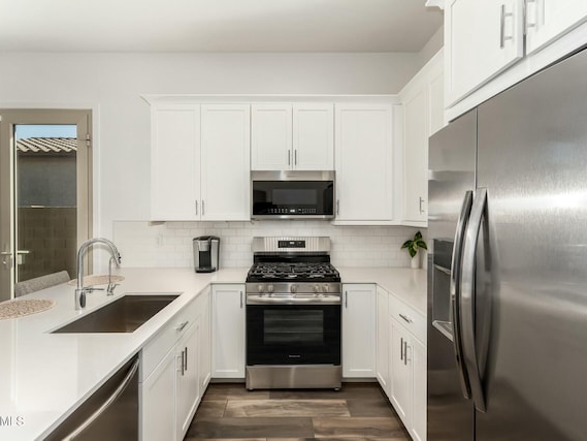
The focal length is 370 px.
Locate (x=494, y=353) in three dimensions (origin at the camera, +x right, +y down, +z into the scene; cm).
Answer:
(57, 38, 107)

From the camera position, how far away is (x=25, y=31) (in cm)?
304

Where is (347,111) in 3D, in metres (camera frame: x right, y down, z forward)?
(0.46, -0.94, 3.20)

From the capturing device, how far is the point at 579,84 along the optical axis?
31.7 inches

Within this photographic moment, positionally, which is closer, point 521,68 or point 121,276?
point 521,68

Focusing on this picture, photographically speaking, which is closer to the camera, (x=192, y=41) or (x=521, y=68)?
(x=521, y=68)

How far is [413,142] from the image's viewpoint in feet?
9.44

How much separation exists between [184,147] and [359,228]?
1762mm

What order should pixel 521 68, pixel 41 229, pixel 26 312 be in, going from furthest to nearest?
pixel 41 229 → pixel 26 312 → pixel 521 68

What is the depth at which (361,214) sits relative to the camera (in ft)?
10.6

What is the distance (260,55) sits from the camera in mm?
3486

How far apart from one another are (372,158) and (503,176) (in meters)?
2.19

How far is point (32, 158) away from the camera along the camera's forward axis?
3.45m

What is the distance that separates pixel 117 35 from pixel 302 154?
188cm

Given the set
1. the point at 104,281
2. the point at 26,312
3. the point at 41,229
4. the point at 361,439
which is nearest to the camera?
the point at 26,312

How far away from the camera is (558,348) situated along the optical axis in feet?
2.79

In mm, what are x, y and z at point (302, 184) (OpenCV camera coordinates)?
(76, -304, 3125)

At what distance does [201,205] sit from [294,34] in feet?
5.39

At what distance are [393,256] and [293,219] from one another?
1.06 meters

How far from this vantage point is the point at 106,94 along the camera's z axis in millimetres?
3444

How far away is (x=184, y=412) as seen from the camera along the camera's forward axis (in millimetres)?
2121

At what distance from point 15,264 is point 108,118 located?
1646 millimetres

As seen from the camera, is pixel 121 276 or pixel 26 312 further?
pixel 121 276
